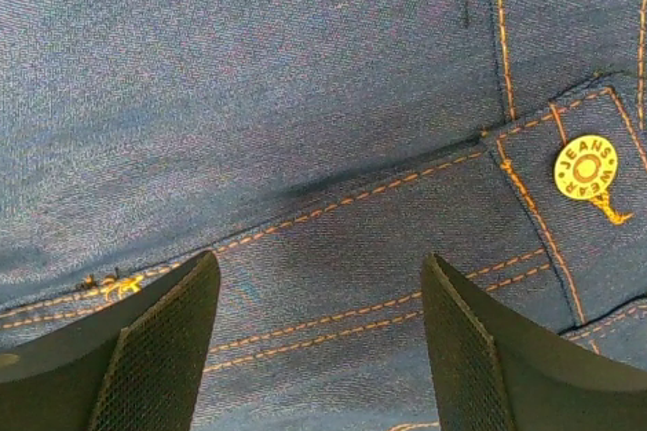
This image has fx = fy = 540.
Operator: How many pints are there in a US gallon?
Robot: There are 8 US pints in a US gallon.
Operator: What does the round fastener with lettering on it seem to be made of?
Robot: It seems to be made of gold-coloured metal.
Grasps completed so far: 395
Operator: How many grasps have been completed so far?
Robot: 395 grasps have been completed so far.
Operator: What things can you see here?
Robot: Denim fabric, orange stitching, a metal button, gripper fingers
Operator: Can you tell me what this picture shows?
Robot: It shows a close-up of blue denim clothing with orange stitching and a gold-coloured button, with two dark gripper fingers reaching in from the bottom.
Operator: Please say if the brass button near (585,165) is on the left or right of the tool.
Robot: right
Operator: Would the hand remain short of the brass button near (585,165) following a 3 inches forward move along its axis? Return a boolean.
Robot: false
